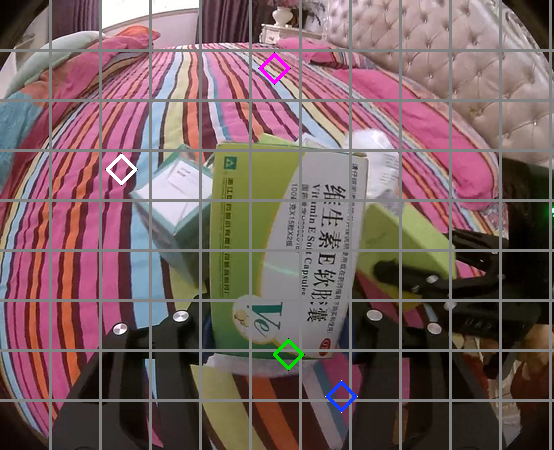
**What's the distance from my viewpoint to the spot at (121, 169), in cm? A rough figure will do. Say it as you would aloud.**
Twenty-two centimetres.

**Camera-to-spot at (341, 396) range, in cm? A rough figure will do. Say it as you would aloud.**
Thirteen centimetres.

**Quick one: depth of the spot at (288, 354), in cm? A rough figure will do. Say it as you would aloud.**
Eight centimetres.

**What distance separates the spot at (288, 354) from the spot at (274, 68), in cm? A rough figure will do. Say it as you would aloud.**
Seventy-five centimetres.

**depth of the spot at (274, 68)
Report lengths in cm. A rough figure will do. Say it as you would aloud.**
Fifty-seven centimetres.

